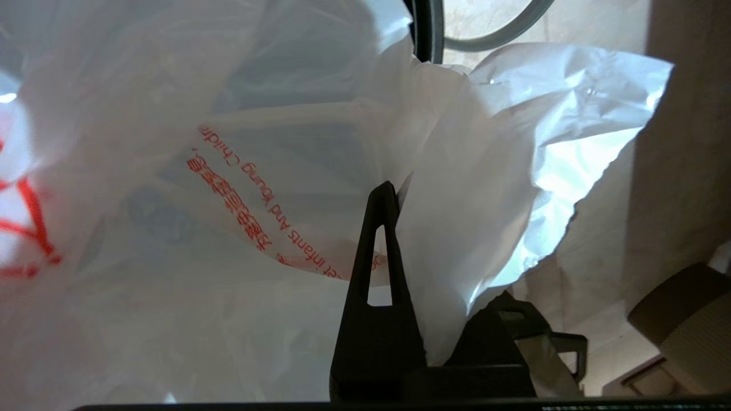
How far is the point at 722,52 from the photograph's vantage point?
2.186 feet

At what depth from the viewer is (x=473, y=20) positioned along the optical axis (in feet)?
1.624

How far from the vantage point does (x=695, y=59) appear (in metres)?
0.656

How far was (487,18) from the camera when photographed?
49.9 cm

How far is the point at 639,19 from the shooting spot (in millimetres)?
577

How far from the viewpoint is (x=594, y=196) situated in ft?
2.512

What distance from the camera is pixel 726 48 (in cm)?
66.7
